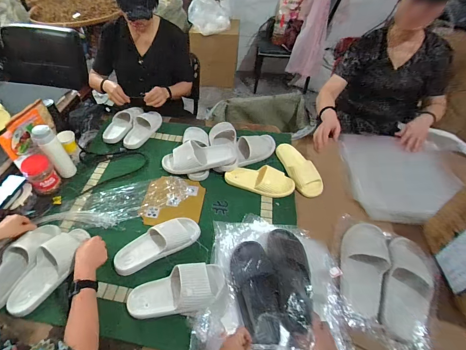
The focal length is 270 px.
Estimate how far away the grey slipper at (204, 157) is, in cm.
103.4
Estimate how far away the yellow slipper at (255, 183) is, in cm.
98.8
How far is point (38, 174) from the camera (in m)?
0.943
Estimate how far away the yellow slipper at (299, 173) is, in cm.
103.4
